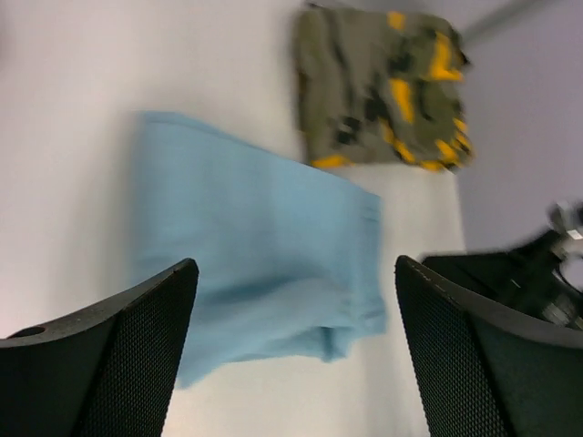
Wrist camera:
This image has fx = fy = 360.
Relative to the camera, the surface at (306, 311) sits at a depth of 35.9 cm.
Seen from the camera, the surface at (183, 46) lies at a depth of 41.4 cm.
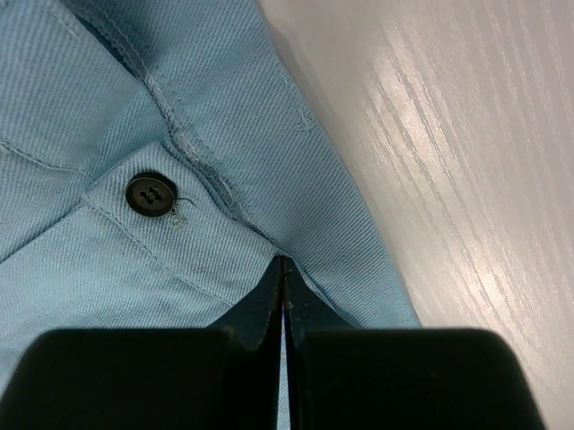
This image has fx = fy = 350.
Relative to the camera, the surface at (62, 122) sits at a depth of 11.3 cm.
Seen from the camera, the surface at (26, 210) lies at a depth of 13.3 cm.
